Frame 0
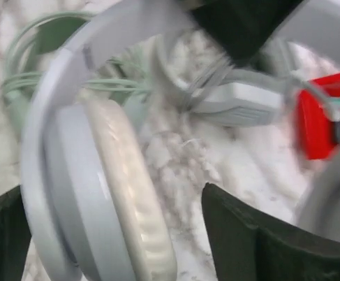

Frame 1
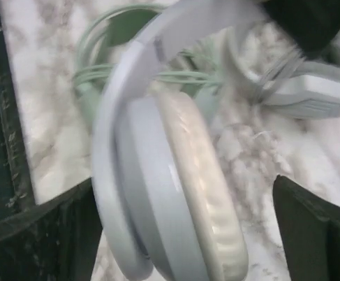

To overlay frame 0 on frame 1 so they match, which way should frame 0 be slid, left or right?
right
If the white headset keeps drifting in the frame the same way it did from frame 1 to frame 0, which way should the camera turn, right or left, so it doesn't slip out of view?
left
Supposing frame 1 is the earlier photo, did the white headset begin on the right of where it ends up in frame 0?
yes
